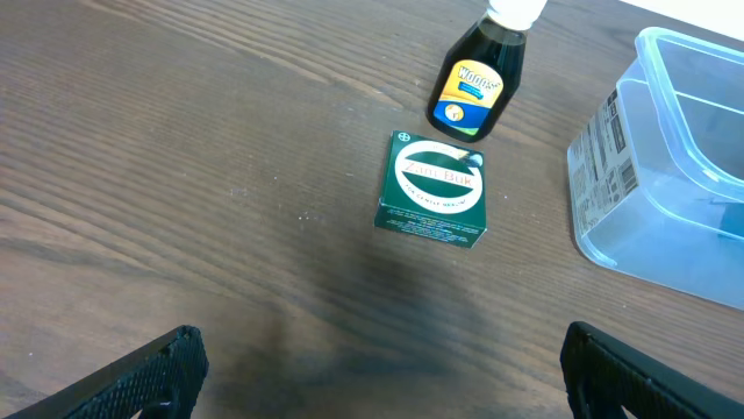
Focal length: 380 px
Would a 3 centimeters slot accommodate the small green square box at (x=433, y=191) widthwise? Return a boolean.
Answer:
false
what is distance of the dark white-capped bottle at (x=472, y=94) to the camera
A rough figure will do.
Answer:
around 26 centimeters
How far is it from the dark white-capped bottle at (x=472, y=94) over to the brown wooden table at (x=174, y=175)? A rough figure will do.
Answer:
around 20 centimeters
